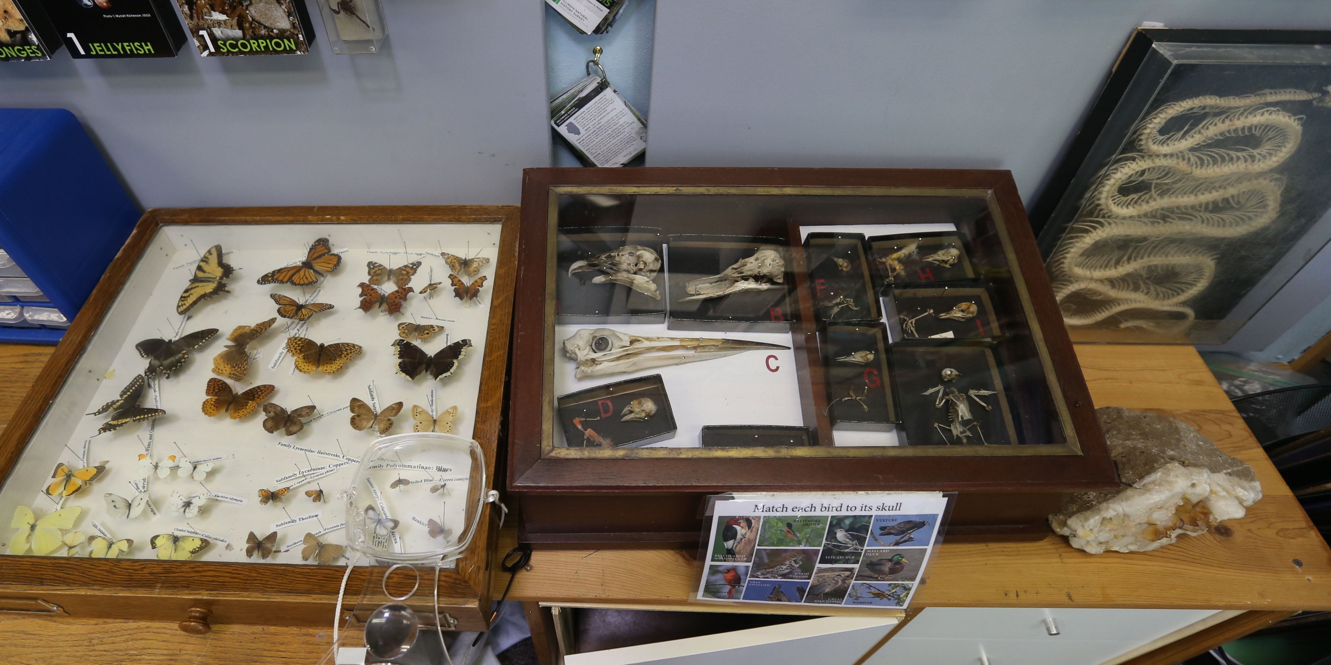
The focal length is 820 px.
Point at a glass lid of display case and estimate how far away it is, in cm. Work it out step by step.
Position in the image: (790, 326)
Endpoints: (546, 310), (1041, 342)
Size in pixels = √((1041 - 546)² + (342 - 310)²) = 496 px
Actual size ≈ 61.4 cm
Depth = focal length × actual size / size in pixels = 820 × 61.4 / 496 = 101.5 cm
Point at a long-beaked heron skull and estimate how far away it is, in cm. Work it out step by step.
Position in the image: (647, 350)
Endpoints: (564, 353), (788, 347)
Size in pixels = √((788 - 564)² + (353 - 347)²) = 224 px
Actual size ≈ 27.2 cm
Depth = focal length × actual size / size in pixels = 820 × 27.2 / 224 = 99.6 cm
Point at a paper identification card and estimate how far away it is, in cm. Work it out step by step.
Position in the image: (820, 548)
Endpoints: (706, 561), (937, 535)
Size in pixels = √((937 - 706)² + (561 - 535)²) = 232 px
Actual size ≈ 25.5 cm
Depth = focal length × actual size / size in pixels = 820 × 25.5 / 232 = 90.1 cm
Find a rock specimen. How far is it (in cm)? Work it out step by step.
Position in the image: (1156, 487)
Endpoints: (1049, 519), (1241, 460)
Size in pixels = √((1241 - 1049)² + (519 - 460)²) = 201 px
Actual size ≈ 24.2 cm
Depth = focal length × actual size / size in pixels = 820 × 24.2 / 201 = 98.7 cm
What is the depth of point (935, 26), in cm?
98.6
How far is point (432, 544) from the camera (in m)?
0.910
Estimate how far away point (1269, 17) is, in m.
0.994
